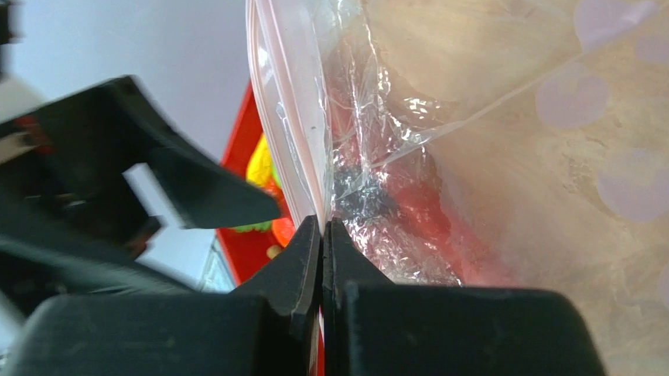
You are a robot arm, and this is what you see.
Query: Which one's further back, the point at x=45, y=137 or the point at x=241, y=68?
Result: the point at x=241, y=68
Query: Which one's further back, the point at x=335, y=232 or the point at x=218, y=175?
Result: the point at x=218, y=175
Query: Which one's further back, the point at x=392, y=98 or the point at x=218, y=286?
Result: the point at x=218, y=286
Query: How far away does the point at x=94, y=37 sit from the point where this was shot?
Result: 46.6cm
